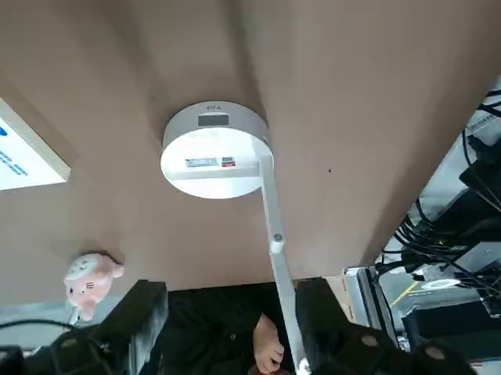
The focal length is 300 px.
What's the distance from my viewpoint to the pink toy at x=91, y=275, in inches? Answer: Depth: 20.2 inches.
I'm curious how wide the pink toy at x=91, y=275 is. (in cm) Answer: 7.5 centimeters
